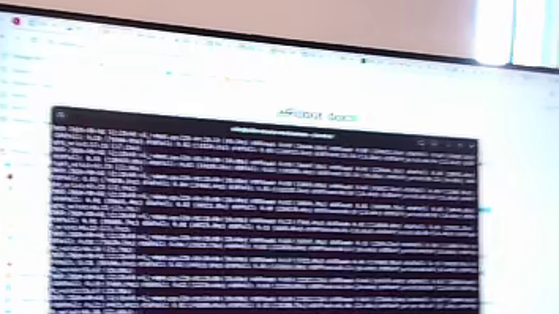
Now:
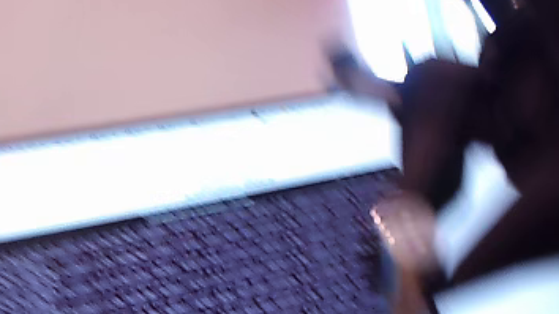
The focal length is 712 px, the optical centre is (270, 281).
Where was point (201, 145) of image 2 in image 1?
[302, 76]
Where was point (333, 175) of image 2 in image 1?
[415, 134]
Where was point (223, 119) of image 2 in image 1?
[330, 56]
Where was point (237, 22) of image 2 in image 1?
out of view
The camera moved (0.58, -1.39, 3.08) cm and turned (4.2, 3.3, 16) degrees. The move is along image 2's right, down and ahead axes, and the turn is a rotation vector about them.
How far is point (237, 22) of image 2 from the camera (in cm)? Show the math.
In image 1: out of view, so can't triangulate
Depth by eye: about 77.2 cm
